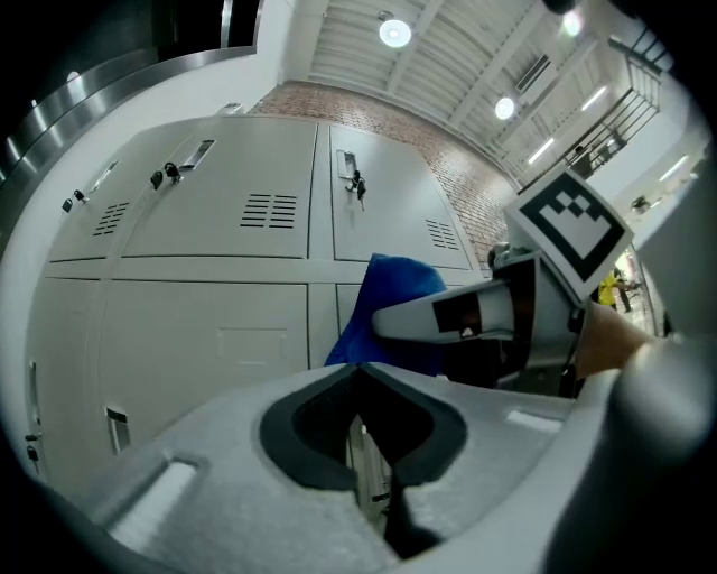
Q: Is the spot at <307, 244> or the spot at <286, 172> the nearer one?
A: spot at <307, 244>
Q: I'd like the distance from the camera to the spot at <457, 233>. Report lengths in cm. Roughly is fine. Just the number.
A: 32
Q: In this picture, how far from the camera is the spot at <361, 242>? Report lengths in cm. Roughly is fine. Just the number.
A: 22
